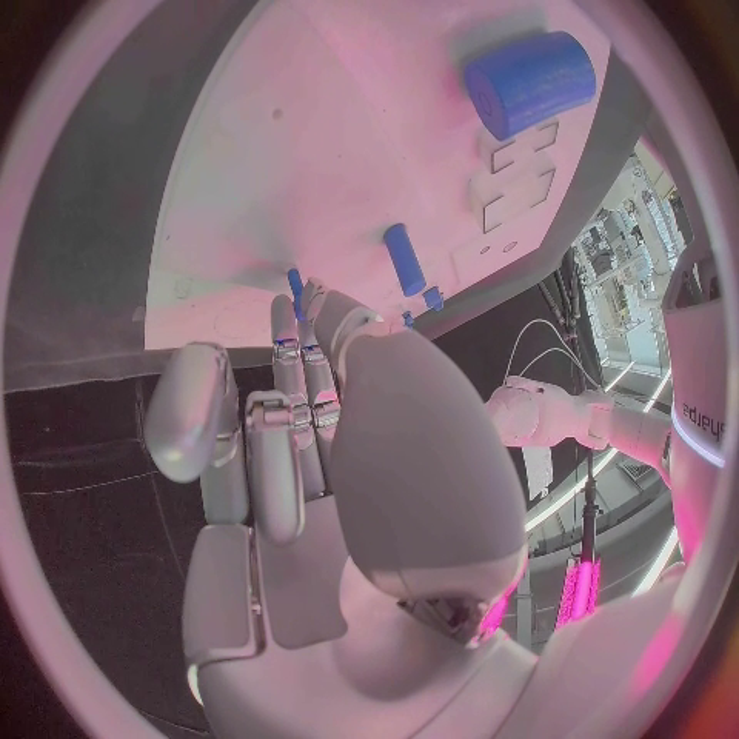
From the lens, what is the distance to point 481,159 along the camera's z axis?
3.82 inches

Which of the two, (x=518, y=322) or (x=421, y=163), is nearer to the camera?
(x=421, y=163)

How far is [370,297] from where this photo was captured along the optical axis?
240mm

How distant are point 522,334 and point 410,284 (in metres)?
0.753

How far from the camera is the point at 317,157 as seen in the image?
0.257 ft

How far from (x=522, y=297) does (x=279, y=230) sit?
0.824 m

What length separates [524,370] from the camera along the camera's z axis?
63.1 centimetres

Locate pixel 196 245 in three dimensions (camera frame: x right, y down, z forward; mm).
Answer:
(-91, -55, 87)

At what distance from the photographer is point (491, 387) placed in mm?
691

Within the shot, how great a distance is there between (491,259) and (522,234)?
5.4cm

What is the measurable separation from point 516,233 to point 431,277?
0.122 m

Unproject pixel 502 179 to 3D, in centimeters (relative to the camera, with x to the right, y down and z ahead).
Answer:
(9.5, -10.3, 10.0)

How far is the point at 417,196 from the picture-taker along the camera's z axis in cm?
12.0

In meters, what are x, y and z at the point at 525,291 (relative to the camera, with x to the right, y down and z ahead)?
(0.598, -0.227, 0.605)

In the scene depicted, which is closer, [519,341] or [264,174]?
[264,174]

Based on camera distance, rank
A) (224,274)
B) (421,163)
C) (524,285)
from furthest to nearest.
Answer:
1. (524,285)
2. (224,274)
3. (421,163)

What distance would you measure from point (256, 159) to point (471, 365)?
796mm

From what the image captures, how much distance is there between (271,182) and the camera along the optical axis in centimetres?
8.0

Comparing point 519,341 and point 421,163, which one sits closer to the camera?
point 421,163

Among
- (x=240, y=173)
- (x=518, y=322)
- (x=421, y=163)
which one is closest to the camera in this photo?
(x=240, y=173)

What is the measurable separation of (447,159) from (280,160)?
95 millimetres

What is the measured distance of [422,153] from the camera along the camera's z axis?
90 millimetres

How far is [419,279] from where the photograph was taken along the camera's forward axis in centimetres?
12.5
